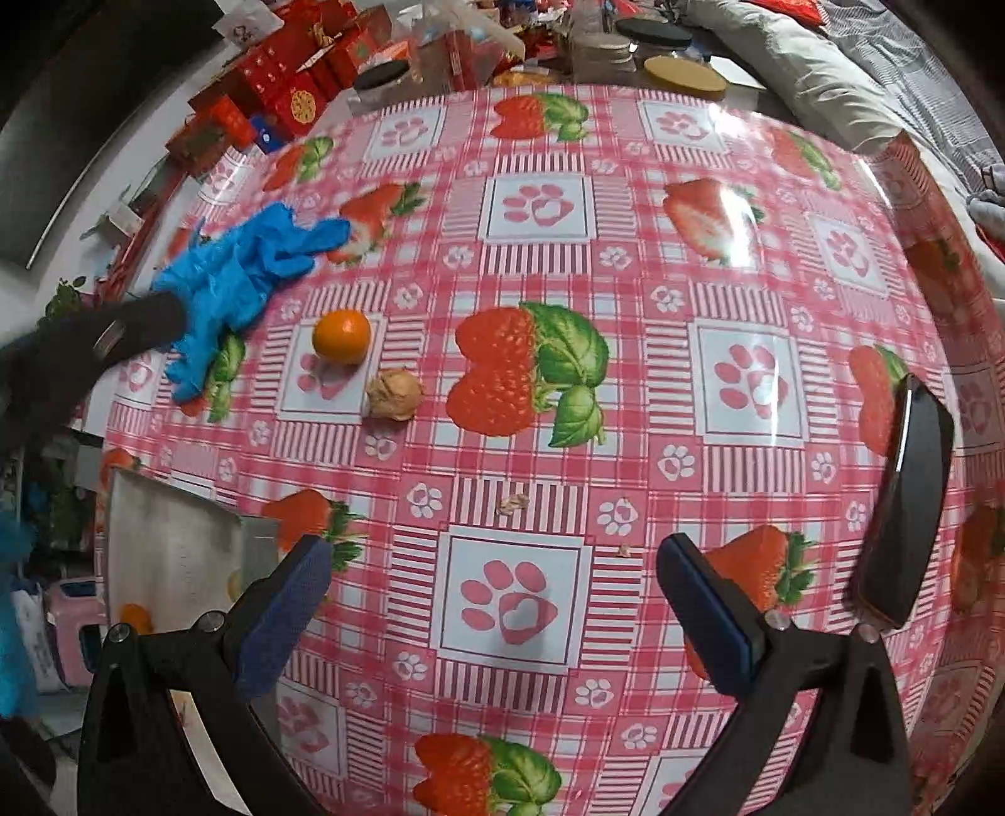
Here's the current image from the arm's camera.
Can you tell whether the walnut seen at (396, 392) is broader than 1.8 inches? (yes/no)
no
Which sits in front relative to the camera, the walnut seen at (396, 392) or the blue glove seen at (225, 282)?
walnut
